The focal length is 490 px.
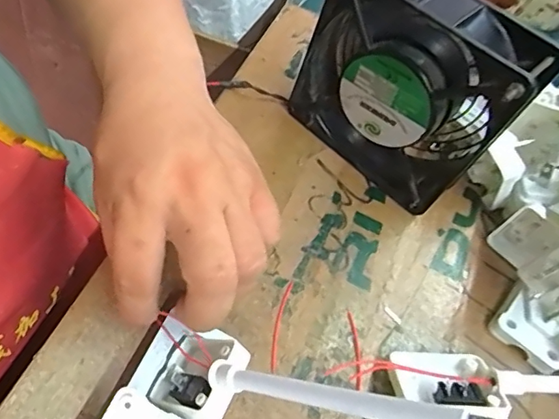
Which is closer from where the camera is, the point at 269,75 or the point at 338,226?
the point at 338,226

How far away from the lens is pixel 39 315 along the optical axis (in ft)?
0.954

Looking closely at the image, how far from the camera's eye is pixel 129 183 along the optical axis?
213mm

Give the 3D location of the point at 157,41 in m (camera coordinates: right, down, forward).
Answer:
(-0.067, -0.092, 0.260)

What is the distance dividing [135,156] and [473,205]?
0.244 meters

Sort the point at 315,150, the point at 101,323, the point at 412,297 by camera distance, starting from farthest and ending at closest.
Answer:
the point at 315,150, the point at 412,297, the point at 101,323

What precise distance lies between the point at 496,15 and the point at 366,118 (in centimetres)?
8.7

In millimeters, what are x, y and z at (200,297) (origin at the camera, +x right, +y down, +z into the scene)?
(-35, 37, 211)

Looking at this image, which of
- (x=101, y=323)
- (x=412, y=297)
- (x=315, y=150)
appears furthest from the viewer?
(x=315, y=150)

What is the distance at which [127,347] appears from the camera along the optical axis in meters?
0.257

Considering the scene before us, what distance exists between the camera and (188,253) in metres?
0.208

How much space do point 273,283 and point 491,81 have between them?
0.508 feet

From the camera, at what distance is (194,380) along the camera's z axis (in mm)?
231

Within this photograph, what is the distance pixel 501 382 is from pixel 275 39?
29.6cm

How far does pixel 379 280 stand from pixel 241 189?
0.125m

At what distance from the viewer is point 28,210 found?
0.287 meters

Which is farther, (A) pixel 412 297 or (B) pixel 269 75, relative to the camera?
(B) pixel 269 75

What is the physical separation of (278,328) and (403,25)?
187 millimetres

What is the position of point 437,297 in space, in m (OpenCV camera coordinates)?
(0.090, 0.052, 0.319)

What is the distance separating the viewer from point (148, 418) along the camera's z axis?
0.720 feet

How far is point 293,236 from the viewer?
31.8cm

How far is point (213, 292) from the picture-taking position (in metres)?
0.207
